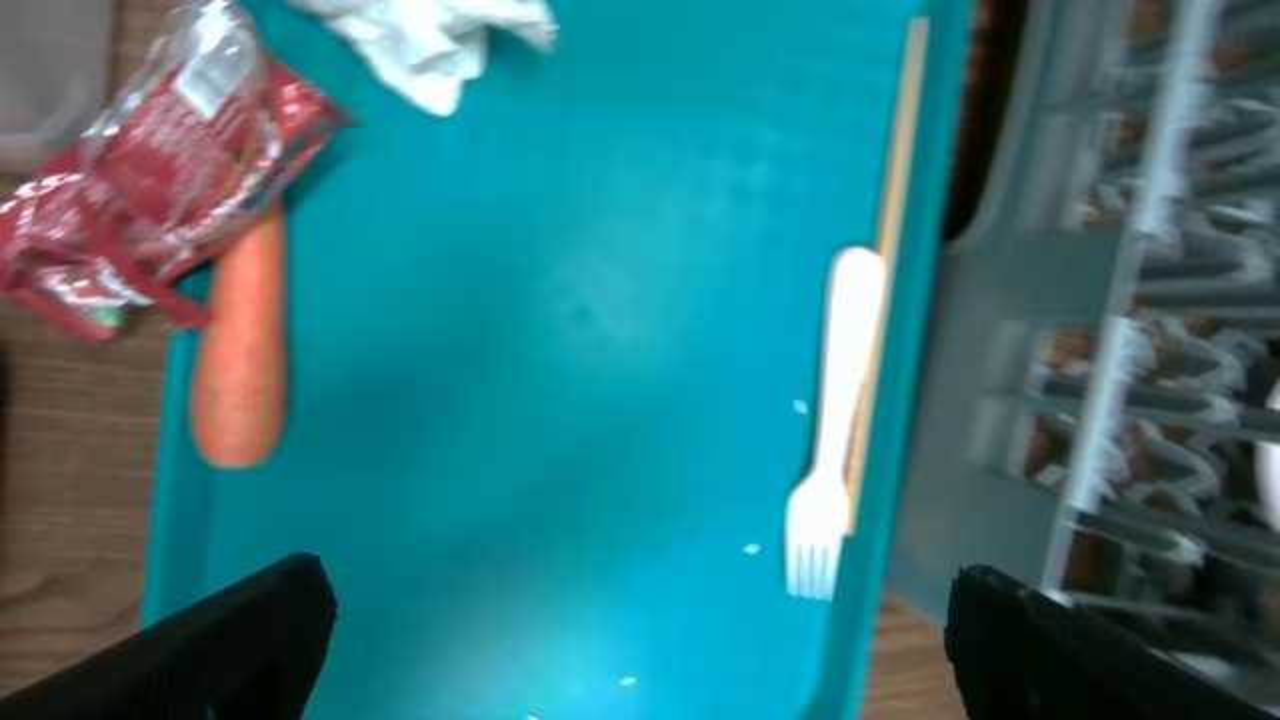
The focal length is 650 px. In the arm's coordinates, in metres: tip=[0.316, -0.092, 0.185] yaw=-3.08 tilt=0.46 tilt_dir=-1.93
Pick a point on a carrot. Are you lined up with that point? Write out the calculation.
Carrot: at (243, 383)
Going straight down, the gripper lands at: (550, 421)
Gap right in the image ≈ -0.113 m
Gap up in the image ≈ 0.018 m
Image right, in the arm's axes = (cos(yaw), sin(yaw)) = (cos(-3.08), sin(-3.08)) = (-0.998, -0.062)
Image up, in the arm's axes = (-sin(yaw), cos(yaw)) = (0.062, -0.998)
Move = gap right × image right + gap up × image up = -0.113 × (-0.998, -0.062) + 0.018 × (0.062, -0.998) = (0.114, -0.011) m
Goal = tip + move = (0.316, -0.092) + (0.114, -0.011) = (0.430, -0.103) m
Length of the move = √(0.114² + (-0.011)²) = 0.115 m
Lined up (within 0.02 m)? 0.115 ≥ 0.02, so no
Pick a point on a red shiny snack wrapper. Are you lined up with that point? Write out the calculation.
Red shiny snack wrapper: at (215, 127)
Going straight down, the gripper lands at: (550, 421)
Gap right in the image ≈ -0.115 m
Gap up in the image ≈ 0.104 m
Image right, in the arm's axes = (cos(yaw), sin(yaw)) = (cos(-3.08), sin(-3.08)) = (-0.998, -0.062)
Image up, in the arm's axes = (-sin(yaw), cos(yaw)) = (0.062, -0.998)
Move = gap right × image right + gap up × image up = -0.115 × (-0.998, -0.062) + 0.104 × (0.062, -0.998) = (0.121, -0.097) m
Goal = tip + move = (0.316, -0.092) + (0.121, -0.097) = (0.437, -0.189) m
Length of the move = √(0.121² + (-0.097)²) = 0.155 m
Lined up (within 0.02 m)? 0.155 ≥ 0.02, so no
